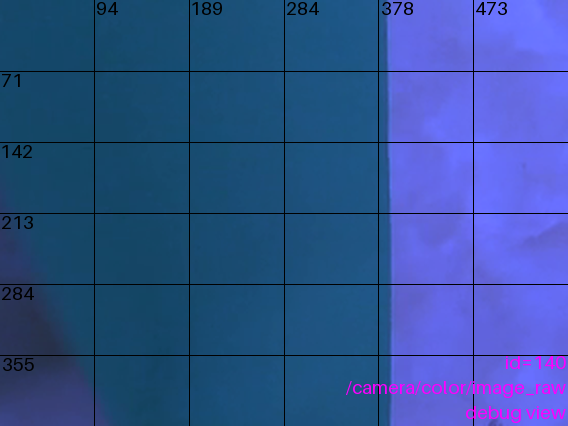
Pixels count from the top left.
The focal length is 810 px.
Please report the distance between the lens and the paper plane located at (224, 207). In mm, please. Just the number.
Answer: 128
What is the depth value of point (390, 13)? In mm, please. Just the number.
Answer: 142
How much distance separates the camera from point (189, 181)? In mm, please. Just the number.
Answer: 123
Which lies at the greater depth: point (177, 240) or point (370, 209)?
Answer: point (370, 209)
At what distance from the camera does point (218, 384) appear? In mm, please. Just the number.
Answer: 133
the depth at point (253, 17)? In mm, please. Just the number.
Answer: 126
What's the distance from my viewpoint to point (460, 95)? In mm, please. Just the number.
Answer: 154
